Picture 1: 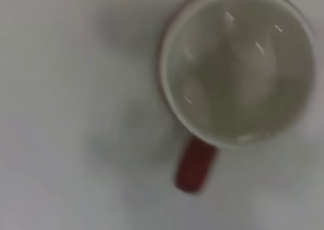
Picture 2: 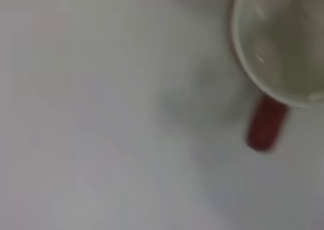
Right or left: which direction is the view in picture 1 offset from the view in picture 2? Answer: Right.
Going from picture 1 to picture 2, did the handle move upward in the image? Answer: Yes.
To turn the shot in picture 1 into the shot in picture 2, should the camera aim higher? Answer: No.
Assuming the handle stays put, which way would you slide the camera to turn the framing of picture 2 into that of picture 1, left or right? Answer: Right.
